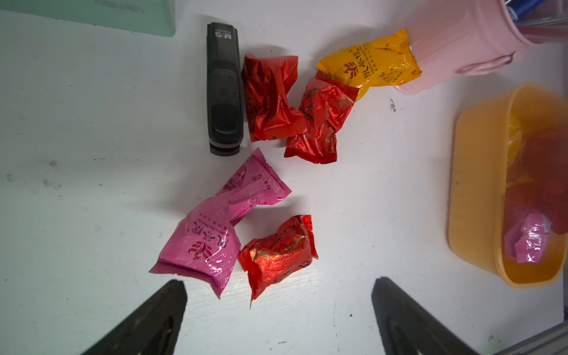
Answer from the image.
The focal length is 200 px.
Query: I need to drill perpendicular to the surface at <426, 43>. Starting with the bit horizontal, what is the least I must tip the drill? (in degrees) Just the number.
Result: 8
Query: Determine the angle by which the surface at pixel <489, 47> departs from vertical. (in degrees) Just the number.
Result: 1
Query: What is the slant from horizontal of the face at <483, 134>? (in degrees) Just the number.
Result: 84
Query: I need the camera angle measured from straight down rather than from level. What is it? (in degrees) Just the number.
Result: 19
